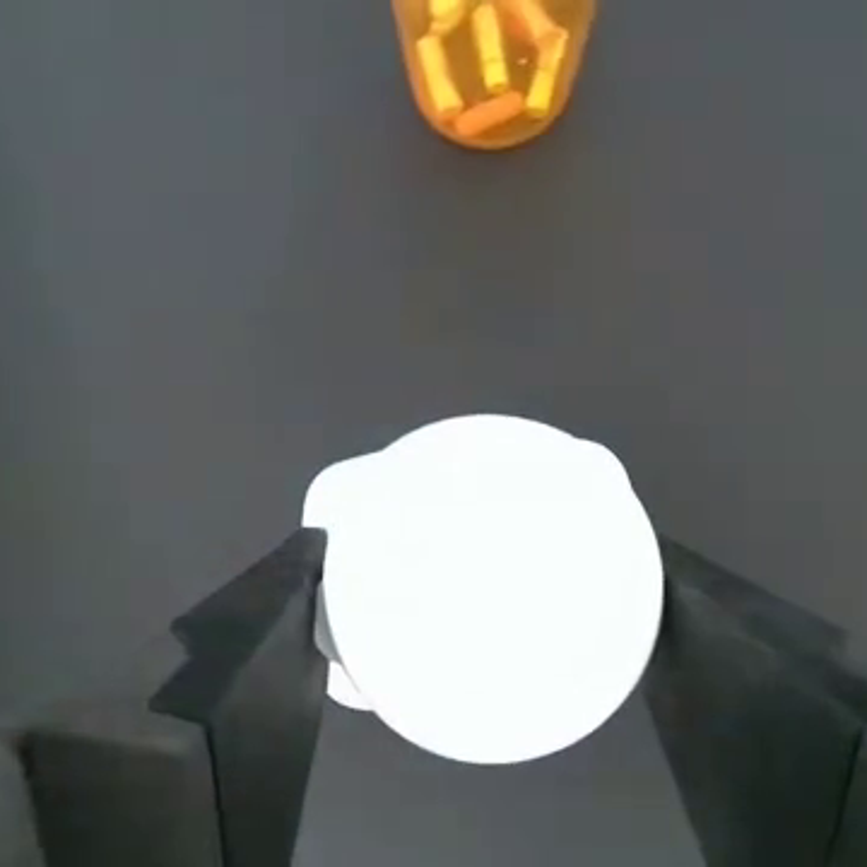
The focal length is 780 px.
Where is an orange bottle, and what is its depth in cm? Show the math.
Location: (492, 49)
Opposite edges: (408, 74), (576, 74)
Apparent span = 576 - 408 = 168 px
Real span ≈ 3.6 cm
Depth = focal length · real span / apparent span = 780 · 3.6 / 168 = 16.7 cm
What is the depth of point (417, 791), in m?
0.17
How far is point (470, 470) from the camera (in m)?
0.09
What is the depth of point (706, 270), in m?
0.17
